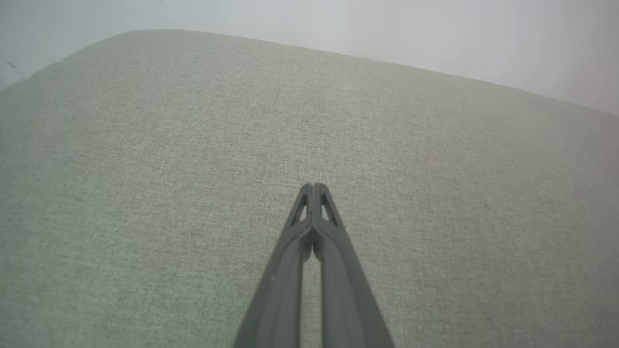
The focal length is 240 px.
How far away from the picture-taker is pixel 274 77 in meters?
0.28

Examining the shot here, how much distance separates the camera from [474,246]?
0.545 ft

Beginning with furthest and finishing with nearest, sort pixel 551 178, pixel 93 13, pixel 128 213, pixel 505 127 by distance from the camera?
pixel 93 13, pixel 505 127, pixel 551 178, pixel 128 213

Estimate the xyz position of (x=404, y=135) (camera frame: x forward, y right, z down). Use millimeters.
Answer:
(230, 94, -49)

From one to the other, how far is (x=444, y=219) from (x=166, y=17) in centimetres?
68.3

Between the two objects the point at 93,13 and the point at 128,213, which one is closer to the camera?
the point at 128,213

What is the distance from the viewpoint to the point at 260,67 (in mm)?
290

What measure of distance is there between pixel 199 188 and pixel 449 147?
0.23 m

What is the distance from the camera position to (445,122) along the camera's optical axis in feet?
0.85

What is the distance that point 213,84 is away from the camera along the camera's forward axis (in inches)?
9.78

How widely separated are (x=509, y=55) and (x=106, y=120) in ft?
2.62

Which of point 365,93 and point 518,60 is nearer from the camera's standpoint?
point 365,93

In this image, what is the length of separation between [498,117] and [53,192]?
1.486 feet

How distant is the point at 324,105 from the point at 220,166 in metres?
0.13

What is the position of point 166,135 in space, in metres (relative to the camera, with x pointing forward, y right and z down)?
(0.192, -0.119, -0.041)

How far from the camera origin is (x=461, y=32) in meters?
0.52

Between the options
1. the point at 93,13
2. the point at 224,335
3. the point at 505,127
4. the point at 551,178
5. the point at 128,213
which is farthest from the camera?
the point at 93,13

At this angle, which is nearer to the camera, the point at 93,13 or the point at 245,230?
the point at 245,230

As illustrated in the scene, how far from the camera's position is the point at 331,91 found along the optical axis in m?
0.27

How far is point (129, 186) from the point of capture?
16.0 cm

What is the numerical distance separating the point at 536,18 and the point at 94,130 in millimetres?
825

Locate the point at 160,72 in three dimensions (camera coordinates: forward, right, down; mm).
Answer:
(259, -170, -128)

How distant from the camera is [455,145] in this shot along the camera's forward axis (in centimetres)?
23.2
